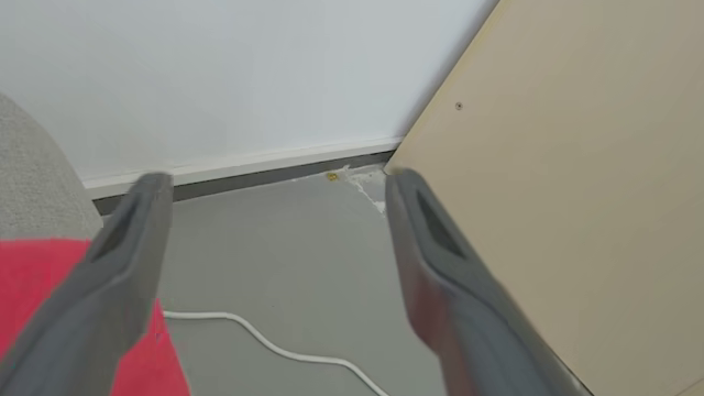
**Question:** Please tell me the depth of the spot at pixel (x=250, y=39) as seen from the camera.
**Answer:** Estimated at 56 centimeters.

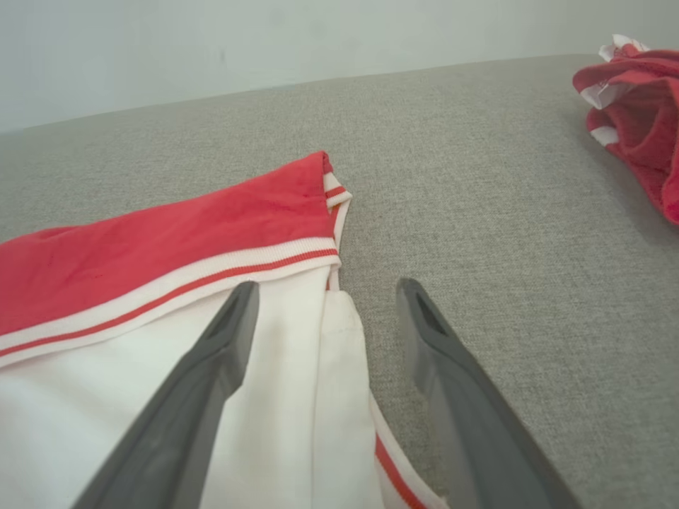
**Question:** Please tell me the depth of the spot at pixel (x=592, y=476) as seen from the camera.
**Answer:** Estimated at 10 centimeters.

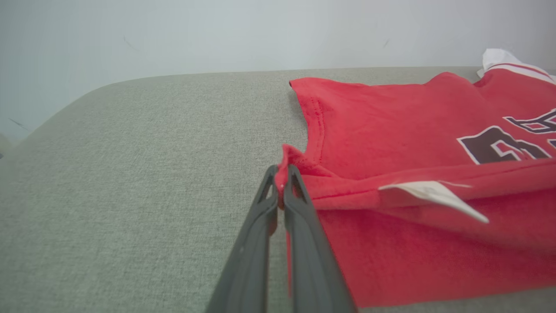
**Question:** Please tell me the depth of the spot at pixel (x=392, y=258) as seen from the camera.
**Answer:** Estimated at 12 centimeters.

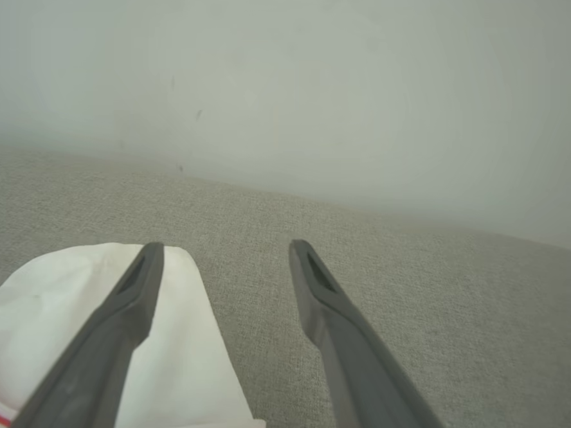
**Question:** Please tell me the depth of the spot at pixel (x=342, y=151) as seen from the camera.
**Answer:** Estimated at 42 centimeters.

